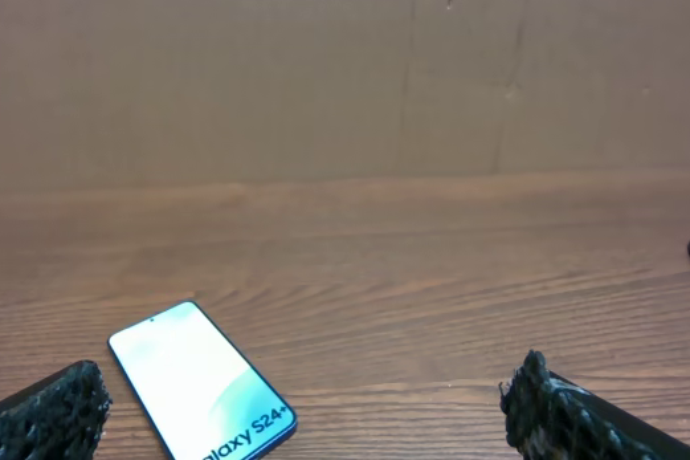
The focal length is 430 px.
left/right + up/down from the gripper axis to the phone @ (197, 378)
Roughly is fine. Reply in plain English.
The in-plane displacement from the gripper axis to the phone @ (197, 378) amounts to 8 cm left and 15 cm down.

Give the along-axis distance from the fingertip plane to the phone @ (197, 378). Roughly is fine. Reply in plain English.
The approach depth from the fingertips to the phone @ (197, 378) is about 15 cm.

